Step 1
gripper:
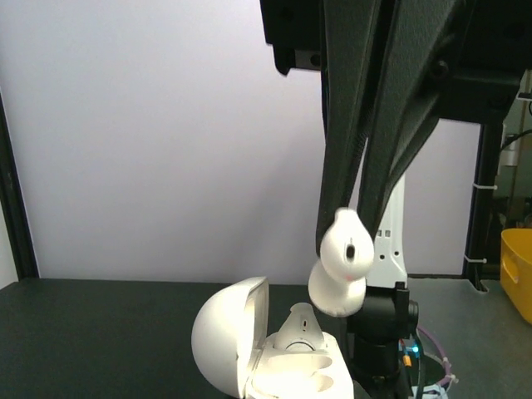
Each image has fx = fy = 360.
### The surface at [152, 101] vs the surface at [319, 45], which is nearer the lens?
The surface at [319, 45].

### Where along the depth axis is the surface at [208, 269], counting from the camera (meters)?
That's 0.837 metres.

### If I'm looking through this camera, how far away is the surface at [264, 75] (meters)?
0.720 metres.

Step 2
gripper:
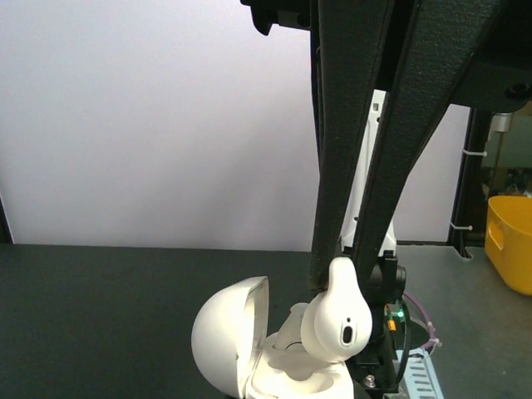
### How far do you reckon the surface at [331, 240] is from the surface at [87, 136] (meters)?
Approximately 0.793 metres.

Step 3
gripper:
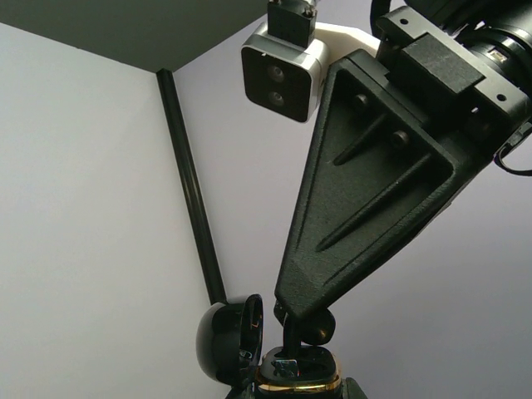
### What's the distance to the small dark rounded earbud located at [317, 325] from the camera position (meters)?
Roughly 0.118 metres from the viewpoint.

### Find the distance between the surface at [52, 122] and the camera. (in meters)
I'd say 0.685 metres.

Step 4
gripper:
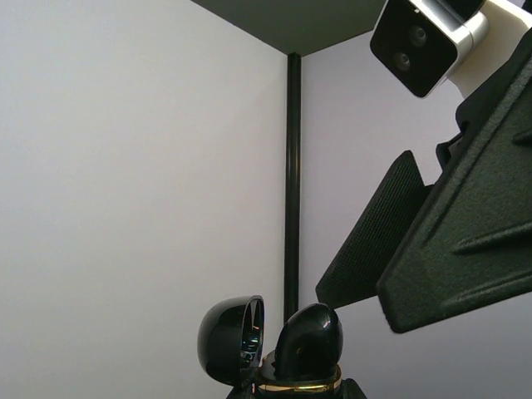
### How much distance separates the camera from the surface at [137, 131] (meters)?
Roughly 0.704 metres.

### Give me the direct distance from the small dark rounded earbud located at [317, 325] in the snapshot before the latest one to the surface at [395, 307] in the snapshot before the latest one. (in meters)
That's roughly 0.594 metres.

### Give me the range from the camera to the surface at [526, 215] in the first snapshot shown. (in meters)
I'd estimate 2.459 metres.

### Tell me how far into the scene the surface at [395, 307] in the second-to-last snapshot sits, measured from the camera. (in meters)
The surface at [395, 307] in the second-to-last snapshot sits about 0.645 metres away.

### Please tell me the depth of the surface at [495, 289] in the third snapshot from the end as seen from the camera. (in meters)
About 0.593 metres from the camera.

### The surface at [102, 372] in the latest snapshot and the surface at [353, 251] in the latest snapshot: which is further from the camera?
I'd go with the surface at [102, 372] in the latest snapshot.

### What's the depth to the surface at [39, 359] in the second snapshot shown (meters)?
Roughly 0.491 metres from the viewpoint.

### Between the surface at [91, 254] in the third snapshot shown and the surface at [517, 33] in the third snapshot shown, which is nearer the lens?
I'd say the surface at [517, 33] in the third snapshot shown.

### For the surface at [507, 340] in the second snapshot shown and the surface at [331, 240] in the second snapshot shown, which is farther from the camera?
It would be the surface at [507, 340] in the second snapshot shown.

